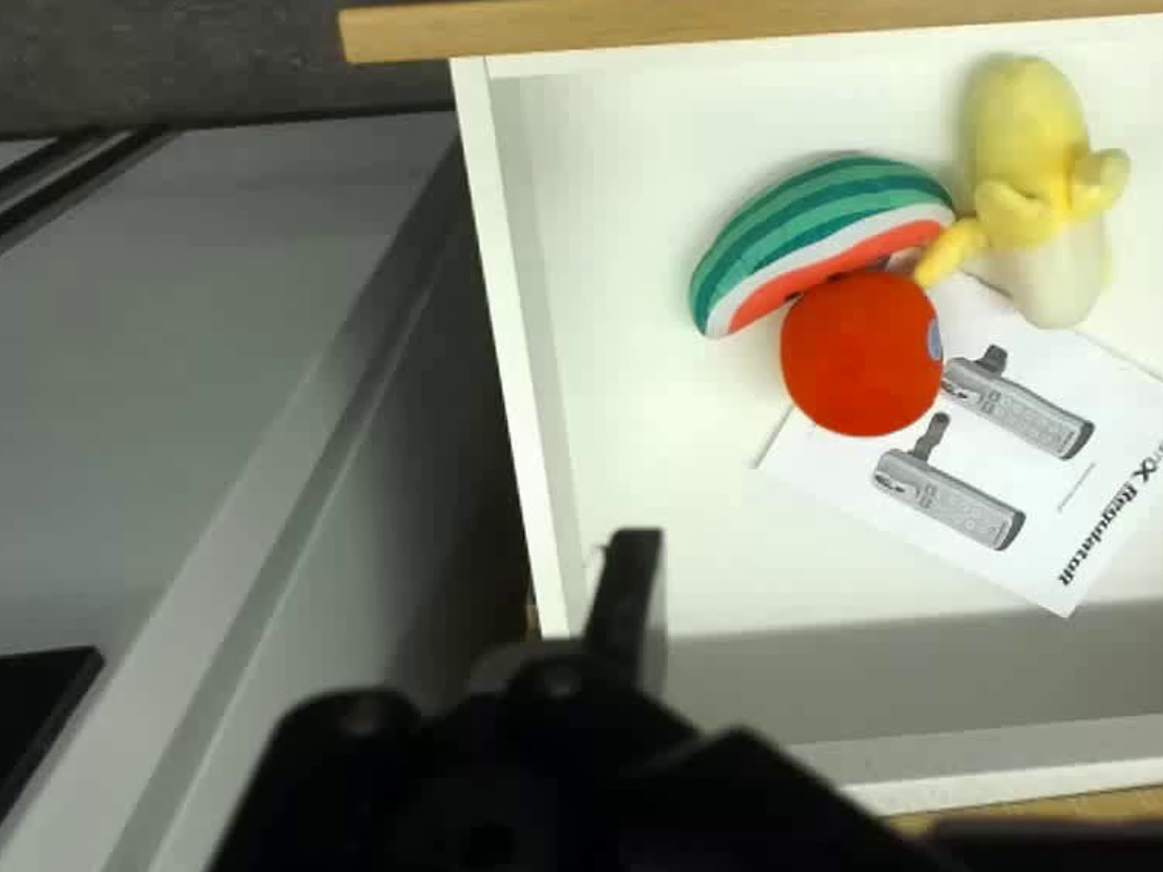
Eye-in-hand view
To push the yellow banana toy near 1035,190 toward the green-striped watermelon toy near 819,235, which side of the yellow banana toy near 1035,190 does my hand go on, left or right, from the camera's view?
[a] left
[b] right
[b] right
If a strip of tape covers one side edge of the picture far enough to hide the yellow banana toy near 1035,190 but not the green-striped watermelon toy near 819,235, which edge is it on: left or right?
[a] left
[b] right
[b] right
